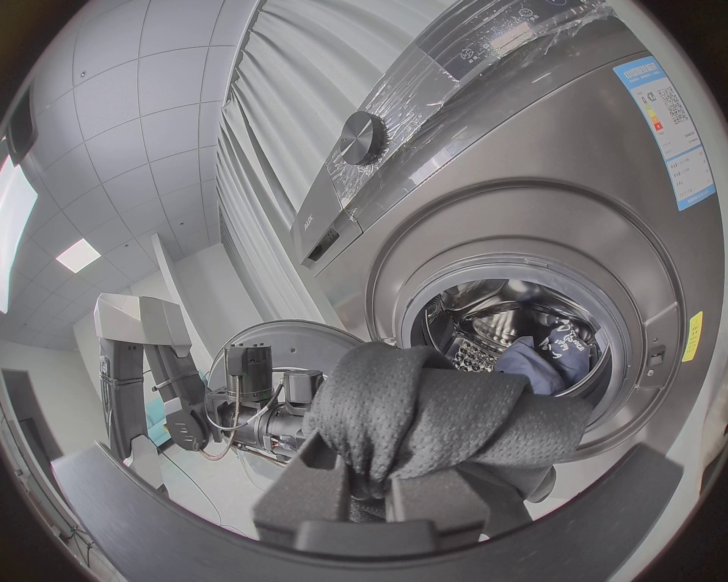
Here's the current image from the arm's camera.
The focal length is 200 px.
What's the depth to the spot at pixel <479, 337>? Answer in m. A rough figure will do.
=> 0.6 meters
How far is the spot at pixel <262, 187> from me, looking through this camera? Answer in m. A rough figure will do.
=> 1.3 meters
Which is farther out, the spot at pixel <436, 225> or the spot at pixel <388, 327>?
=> The spot at pixel <388, 327>
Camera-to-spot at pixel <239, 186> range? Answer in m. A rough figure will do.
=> 1.5 meters
